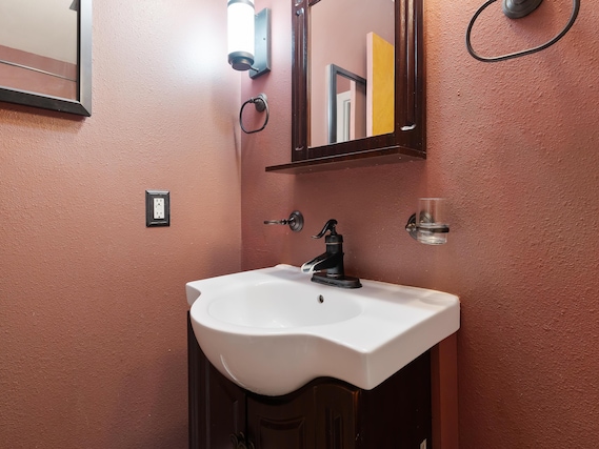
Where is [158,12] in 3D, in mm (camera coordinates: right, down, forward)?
(-467, -702, 1060)

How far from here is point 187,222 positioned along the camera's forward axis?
3.77ft

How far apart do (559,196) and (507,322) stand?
282 mm

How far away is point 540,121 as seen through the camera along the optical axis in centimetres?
66

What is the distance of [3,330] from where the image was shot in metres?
0.81

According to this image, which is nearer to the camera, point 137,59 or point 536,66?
point 536,66

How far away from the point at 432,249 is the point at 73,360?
1042 mm

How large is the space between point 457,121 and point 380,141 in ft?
0.60

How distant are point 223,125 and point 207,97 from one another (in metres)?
0.11

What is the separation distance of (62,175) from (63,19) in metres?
0.43

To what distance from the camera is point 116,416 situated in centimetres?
100

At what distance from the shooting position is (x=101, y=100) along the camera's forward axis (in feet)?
3.10

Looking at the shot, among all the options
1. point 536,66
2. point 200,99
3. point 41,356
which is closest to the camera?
point 536,66

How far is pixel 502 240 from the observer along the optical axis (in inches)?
27.7

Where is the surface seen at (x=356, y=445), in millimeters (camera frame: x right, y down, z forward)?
(89, 349, 510)

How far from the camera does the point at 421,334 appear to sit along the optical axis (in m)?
0.61

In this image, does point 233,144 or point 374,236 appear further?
point 233,144

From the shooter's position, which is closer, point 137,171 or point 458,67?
point 458,67

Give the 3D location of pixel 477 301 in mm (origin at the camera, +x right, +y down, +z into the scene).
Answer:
(406, 176, 740)

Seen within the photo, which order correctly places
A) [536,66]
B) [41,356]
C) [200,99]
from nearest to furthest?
[536,66], [41,356], [200,99]

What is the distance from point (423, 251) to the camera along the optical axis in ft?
2.70

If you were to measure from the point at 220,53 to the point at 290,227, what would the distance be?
0.72m

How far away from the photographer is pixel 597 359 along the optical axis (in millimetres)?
606
